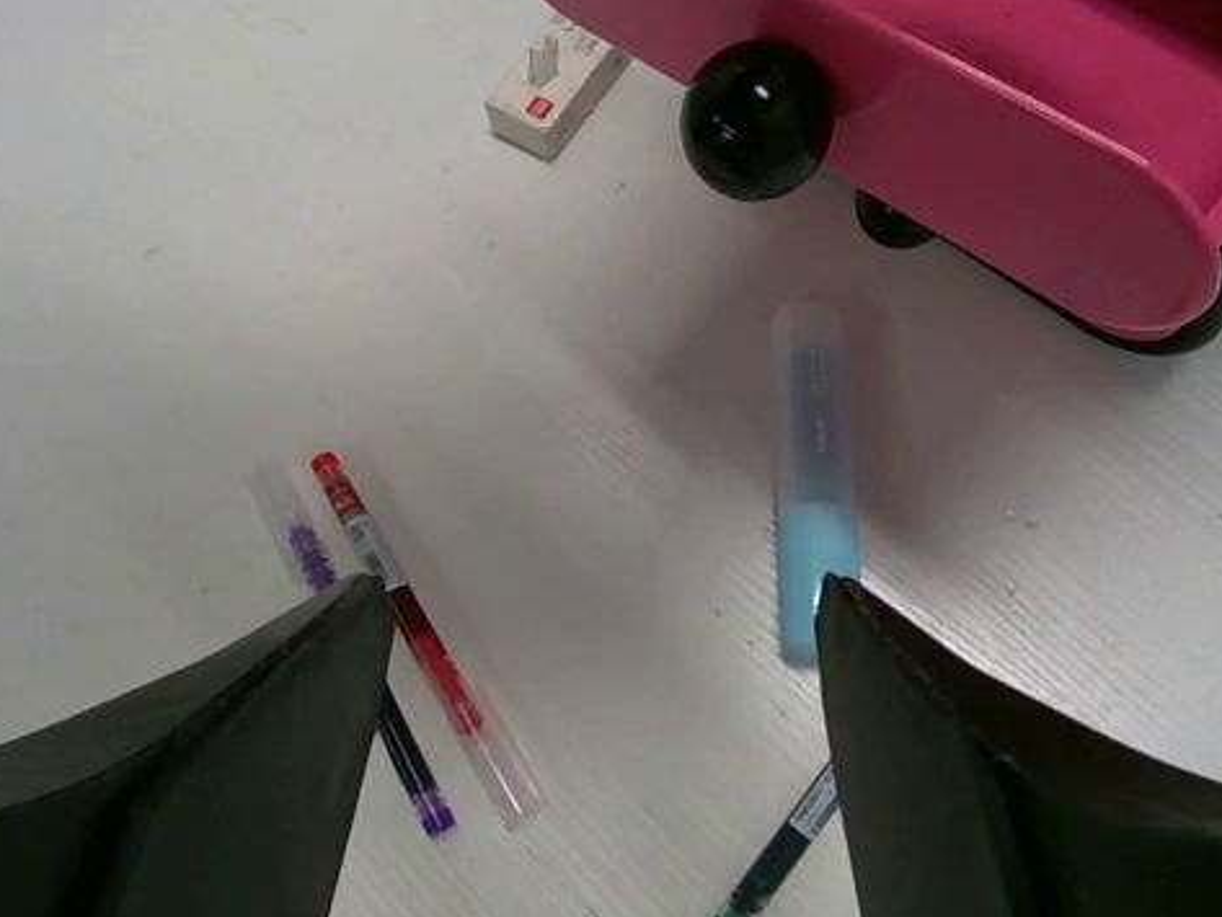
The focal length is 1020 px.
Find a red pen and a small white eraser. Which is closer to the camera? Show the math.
Red pen: pixel (507, 781), depth ≈ 31.0 cm
Small white eraser: pixel (554, 86), depth ≈ 37.7 cm
Comparison: 31.0 < 37.7
Closer to the camera: red pen
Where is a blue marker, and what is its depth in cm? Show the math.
Position in the image: (817, 535)
Opposite edges: (779, 484), (851, 483)
Apparent span = √((851 − 779)² + (484 − 483)²) = 72 px
Physical span ≈ 2.3 cm
Depth = focal length × physical span ÷ apparent span = 1020 × 2.3 ÷ 72 = 32.6 cm
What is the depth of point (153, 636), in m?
0.34
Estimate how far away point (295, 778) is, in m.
0.11
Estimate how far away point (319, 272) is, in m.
0.38
